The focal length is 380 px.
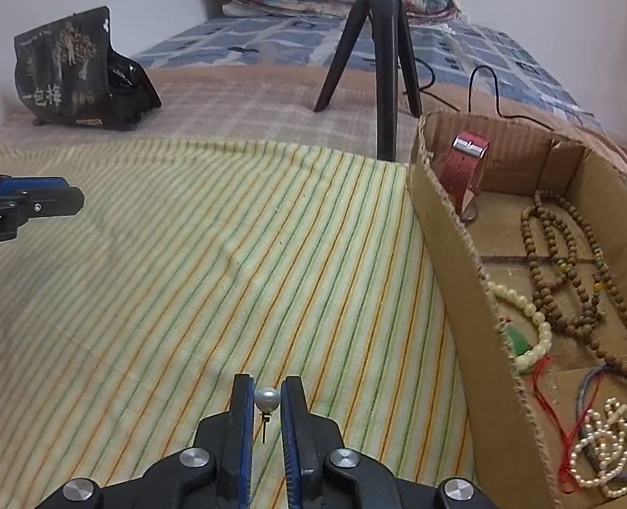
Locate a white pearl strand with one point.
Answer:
[609, 447]

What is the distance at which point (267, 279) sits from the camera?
21.6 cm

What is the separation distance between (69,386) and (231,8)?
1.173 metres

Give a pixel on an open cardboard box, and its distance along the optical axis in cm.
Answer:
(452,254), 17.6 cm

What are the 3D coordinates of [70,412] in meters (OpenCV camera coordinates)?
(-0.122, 0.080, 0.149)

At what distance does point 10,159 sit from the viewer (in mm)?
332

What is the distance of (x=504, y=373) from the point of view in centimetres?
11.7

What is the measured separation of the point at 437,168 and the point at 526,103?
16.12 inches

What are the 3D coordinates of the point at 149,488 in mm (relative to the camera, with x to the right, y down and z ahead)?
(-30, 45, 57)

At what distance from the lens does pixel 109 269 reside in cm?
21.9

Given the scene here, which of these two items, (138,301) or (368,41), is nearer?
(138,301)

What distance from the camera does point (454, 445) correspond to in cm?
14.9

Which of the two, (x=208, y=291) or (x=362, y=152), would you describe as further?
(x=362, y=152)

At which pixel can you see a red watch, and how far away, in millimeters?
(468, 163), 211 millimeters

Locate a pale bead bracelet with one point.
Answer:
(531, 327)

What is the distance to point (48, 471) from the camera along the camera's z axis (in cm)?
12.5

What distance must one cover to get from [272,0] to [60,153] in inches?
35.56

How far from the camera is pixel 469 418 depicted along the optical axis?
6.22 inches

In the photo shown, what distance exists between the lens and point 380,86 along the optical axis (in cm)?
29.9

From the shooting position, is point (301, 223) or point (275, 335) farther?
point (301, 223)

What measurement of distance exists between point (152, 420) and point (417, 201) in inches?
8.17
